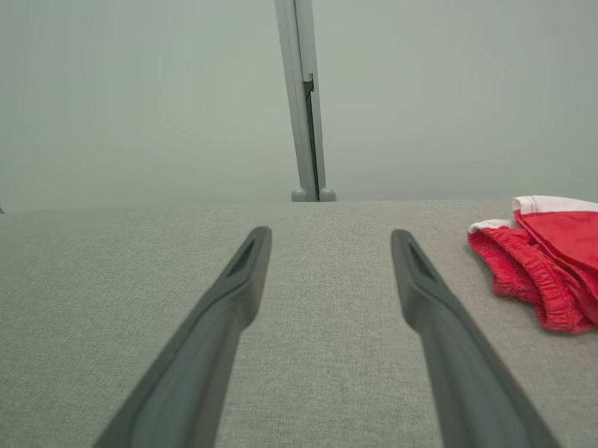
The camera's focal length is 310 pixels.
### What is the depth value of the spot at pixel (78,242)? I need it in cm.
42.8 centimeters, roughly.

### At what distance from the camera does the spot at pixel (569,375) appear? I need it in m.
0.190 meters.

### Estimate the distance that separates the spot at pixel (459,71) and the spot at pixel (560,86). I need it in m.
Roughly 0.196 meters.

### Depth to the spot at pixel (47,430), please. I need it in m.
It's 0.218 meters away.

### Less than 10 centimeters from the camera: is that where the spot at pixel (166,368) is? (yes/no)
Yes.

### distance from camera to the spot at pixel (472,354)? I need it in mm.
61 millimeters from the camera.

